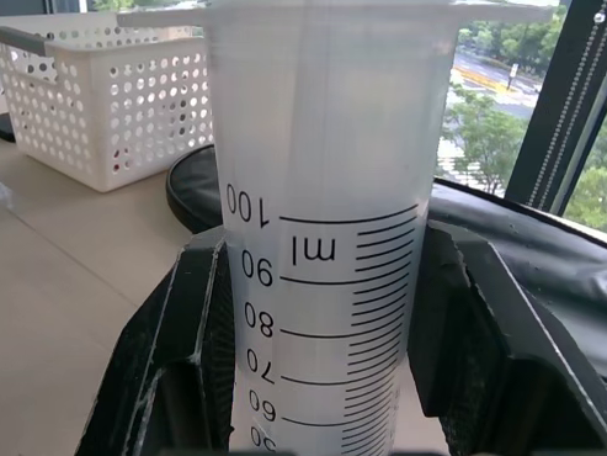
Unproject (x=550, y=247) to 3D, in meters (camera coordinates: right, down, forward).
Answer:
(0.191, 0.014, 0.389)

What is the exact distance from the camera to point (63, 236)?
13.97 inches

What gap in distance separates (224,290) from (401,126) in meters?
0.04

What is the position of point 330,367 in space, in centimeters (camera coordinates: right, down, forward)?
(0.4, 2.4, 8.4)

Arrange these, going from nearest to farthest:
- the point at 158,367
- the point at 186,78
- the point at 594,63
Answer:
the point at 158,367
the point at 186,78
the point at 594,63

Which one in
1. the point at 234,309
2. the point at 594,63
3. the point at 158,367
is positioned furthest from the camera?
the point at 594,63

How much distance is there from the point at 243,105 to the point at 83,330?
254 millimetres

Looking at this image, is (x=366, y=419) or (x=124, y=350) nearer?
(x=124, y=350)

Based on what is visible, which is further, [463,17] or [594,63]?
[594,63]

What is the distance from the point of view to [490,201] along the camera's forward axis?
1.501 feet

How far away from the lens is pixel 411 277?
0.273ft

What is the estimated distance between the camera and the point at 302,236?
0.237ft

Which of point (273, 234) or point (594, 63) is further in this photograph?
point (594, 63)

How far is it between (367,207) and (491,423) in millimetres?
33

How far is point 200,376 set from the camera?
61 millimetres

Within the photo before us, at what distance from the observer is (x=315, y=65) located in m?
0.07

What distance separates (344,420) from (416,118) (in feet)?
0.18

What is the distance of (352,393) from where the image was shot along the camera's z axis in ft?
0.29

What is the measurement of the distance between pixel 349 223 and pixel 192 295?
0.03 meters

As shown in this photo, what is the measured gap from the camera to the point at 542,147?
2.144 ft

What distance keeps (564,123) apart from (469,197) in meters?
0.27

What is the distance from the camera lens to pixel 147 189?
0.42m

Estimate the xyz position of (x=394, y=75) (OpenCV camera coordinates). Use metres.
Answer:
(0.013, -0.021, 0.068)
